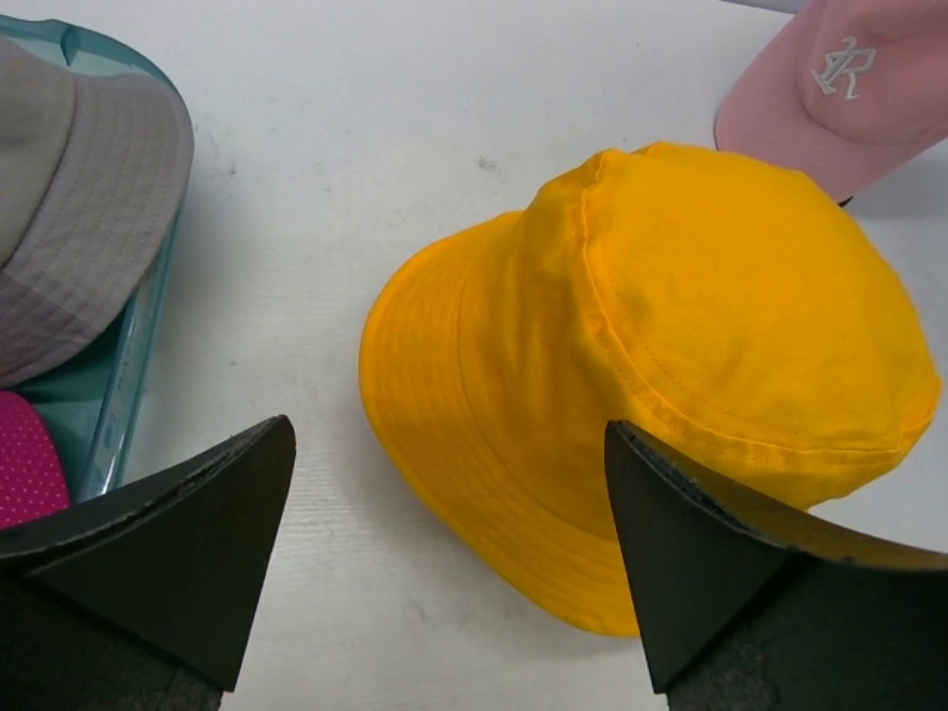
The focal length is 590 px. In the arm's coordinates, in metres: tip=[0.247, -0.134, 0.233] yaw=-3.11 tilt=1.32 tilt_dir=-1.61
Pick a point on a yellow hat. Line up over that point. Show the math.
Yellow hat: pixel (679, 289)
Going straight down, the gripper lands at: (368, 537)
Offset right in the picture ≈ 0.068 m
Offset up in the picture ≈ 0.048 m
Picture right, in the arm's axes = (cos(yaw), sin(yaw)) = (cos(-3.11), sin(-3.11)) = (-1.000, -0.032)
Picture up, in the arm's axes = (-sin(yaw), cos(yaw)) = (0.032, -1.000)
Move = offset right × picture right + offset up × picture up = 0.068 × (-1.000, -0.032) + 0.048 × (0.032, -1.000) = (-0.066, -0.050) m
New position = tip + move = (0.247, -0.134) + (-0.066, -0.050) = (0.181, -0.184) m
Length of the move = √((-0.066)² + (-0.050)²) = 0.083 m
Already lined up (within 0.02 m)? 0.083 ≥ 0.02, so no
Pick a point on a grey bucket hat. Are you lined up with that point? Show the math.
Grey bucket hat: pixel (97, 148)
Going straight down, the gripper lands at: (368, 537)
Offset right in the picture ≈ -0.146 m
Offset up in the picture ≈ 0.146 m
Picture right, in the arm's axes = (cos(yaw), sin(yaw)) = (cos(-3.11), sin(-3.11)) = (-1.000, -0.032)
Picture up, in the arm's axes = (-sin(yaw), cos(yaw)) = (0.032, -1.000)
Move = offset right × picture right + offset up × picture up = -0.146 × (-1.000, -0.032) + 0.146 × (0.032, -1.000) = (0.151, -0.141) m
New position = tip + move = (0.247, -0.134) + (0.151, -0.141) = (0.398, -0.275) m
Length of the move = √(0.151² + (-0.141)²) = 0.207 m
Lined up (within 0.02 m)? 0.207 ≥ 0.02, so no
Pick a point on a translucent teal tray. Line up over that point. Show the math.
Translucent teal tray: pixel (86, 400)
Going straight down, the gripper lands at: (368, 537)
Offset right in the picture ≈ -0.164 m
Offset up in the picture ≈ 0.064 m
Picture right, in the arm's axes = (cos(yaw), sin(yaw)) = (cos(-3.11), sin(-3.11)) = (-1.000, -0.032)
Picture up, in the arm's axes = (-sin(yaw), cos(yaw)) = (0.032, -1.000)
Move = offset right × picture right + offset up × picture up = -0.164 × (-1.000, -0.032) + 0.064 × (0.032, -1.000) = (0.166, -0.059) m
New position = tip + move = (0.247, -0.134) + (0.166, -0.059) = (0.413, -0.193) m
Length of the move = √(0.166² + (-0.059)²) = 0.176 m
Already lined up (within 0.02 m)? 0.176 ≥ 0.02, so no
